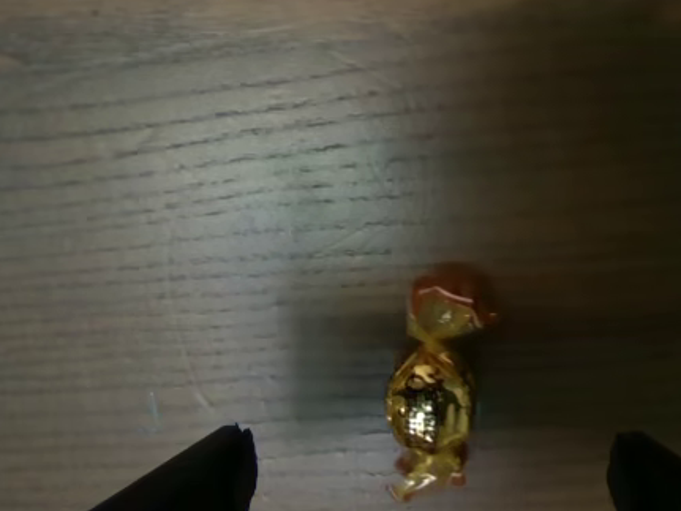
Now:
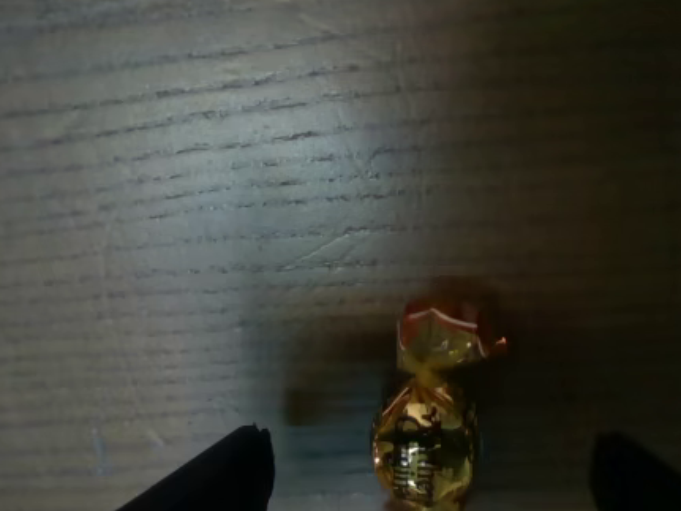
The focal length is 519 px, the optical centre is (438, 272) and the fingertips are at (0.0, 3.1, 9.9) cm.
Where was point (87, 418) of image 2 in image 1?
[146, 383]
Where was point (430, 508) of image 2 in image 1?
[435, 457]
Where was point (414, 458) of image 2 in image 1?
[421, 409]
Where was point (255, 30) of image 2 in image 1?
[295, 64]
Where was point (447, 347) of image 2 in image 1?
[449, 319]
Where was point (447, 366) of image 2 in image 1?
[449, 335]
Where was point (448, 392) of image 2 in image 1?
[449, 357]
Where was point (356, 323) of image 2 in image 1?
[373, 303]
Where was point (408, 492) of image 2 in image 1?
[416, 440]
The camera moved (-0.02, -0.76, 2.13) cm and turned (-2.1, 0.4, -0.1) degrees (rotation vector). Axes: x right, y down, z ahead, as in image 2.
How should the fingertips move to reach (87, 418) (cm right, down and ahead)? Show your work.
Same point in image 1: (146, 383)
Lens distortion: small
Corrected for the turn = (146, 383) rotated by (2.1, -0.4, 0.1) degrees = (143, 363)
Parallax in x = 143 - 87 = 56 px
Pixels from centre = 143 - 438 = -295 px
Depth = (focal length * move right - pixels from centre * move ahead) / parallax = (519 * (-0.02) - (-295) * 2.13) / 56 = (-10.38 - (-628.35)) / 56 = 617.97 / 56 = 11.0 cm
Right of the camera = (x - centre x) * depth / focal length = (87 - 438) * 11.0 / 519 = -7.4 cm
Down from the camera = (y - centre y) * depth / focal length = (418 - 272) * 11.0 / 519 = 3.1 cm
Offset = (right, down, depth) - fingertips = (-7.4, 3.1, 11.0) - (0.0, 3.1, 9.9) = (-7.4, 0.0, 1.1) cm
Between the fingers? no
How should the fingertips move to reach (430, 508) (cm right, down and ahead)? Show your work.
Same point in image 1: (435, 457)
Lens distortion: small
Corrected for the turn = (435, 457) rotated by (2.1, -0.4, 0.1) degrees = (431, 436)
Parallax in y = 436 - 508 = -72 px
Pixels from centre = 436 - 272 = 164 px
Depth = (focal length * move down - pixels from centre * move ahead) / parallax = (519 * (-0.76) - 164 * 2.13) / (-72) = (-394.44 - 349.32) / (-72) = -743.76 / (-72) = 10.3 cm
Right of the camera = (x - centre x) * depth / focal length = (430 - 438) * 10.3 / 519 = -0.2 cm
Down from the camera = (y - centre y) * depth / focal length = (508 - 272) * 10.3 / 519 = 4.7 cm
Offset = (right, down, depth) - fingertips = (-0.2, 4.7, 10.3) - (0.0, 3.1, 9.9) = (-0.2, 1.6, 0.4) cm
Between the fingers? maybe
